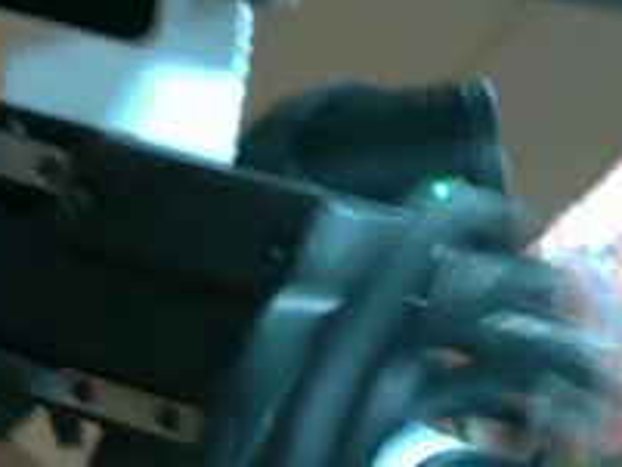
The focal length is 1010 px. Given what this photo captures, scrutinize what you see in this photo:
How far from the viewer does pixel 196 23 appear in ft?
0.648

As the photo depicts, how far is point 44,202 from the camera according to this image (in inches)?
8.21

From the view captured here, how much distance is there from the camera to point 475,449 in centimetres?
29.0

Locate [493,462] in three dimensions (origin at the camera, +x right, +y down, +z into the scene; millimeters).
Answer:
(51, 66, 290)

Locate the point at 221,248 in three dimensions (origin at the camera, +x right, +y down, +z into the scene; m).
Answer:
(-0.018, 0.003, 0.200)

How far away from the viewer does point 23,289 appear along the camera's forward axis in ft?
0.679

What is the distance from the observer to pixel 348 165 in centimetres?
26.6

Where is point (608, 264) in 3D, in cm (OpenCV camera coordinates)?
(71.4, 7.9, 252.8)

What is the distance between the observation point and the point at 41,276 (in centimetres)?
20.7

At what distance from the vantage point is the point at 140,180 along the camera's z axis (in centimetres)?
20.0

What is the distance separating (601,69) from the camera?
0.815 m

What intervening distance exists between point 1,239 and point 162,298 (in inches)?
1.44

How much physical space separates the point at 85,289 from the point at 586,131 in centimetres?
68.0

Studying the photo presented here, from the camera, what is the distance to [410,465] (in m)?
0.284

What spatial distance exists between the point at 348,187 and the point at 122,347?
85mm

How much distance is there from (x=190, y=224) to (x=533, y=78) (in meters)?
0.658
